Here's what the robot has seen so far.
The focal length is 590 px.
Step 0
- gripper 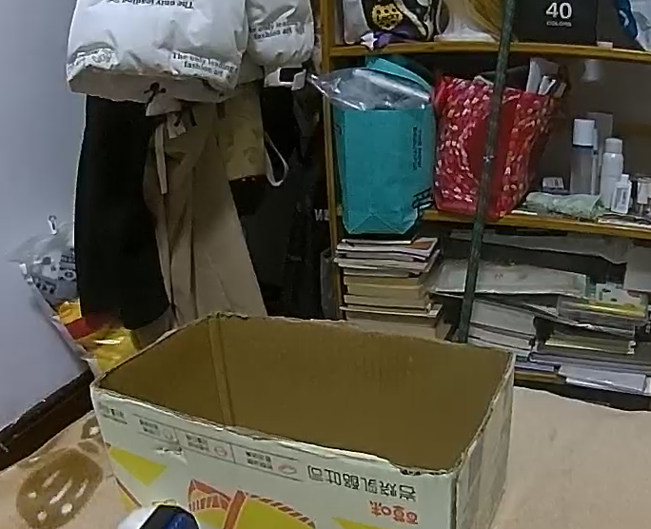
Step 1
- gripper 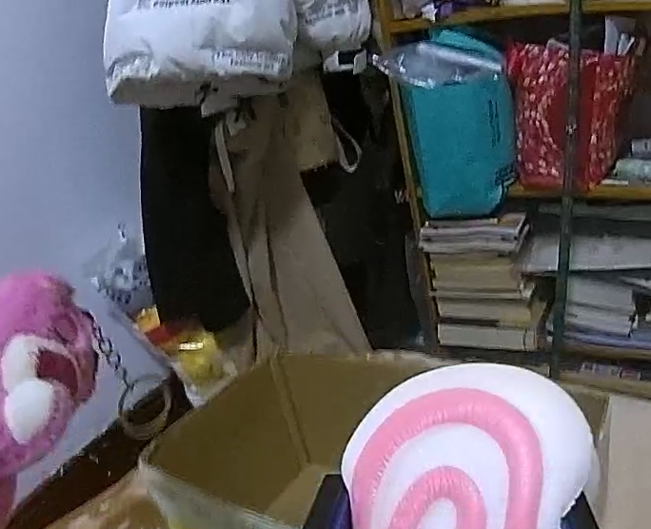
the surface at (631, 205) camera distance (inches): 37.2
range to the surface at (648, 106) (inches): 37.2
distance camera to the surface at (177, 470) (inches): 13.7
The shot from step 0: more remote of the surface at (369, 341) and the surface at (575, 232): surface at (575, 232)
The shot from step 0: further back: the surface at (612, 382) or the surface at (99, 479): surface at (612, 382)
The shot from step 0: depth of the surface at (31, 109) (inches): 45.4
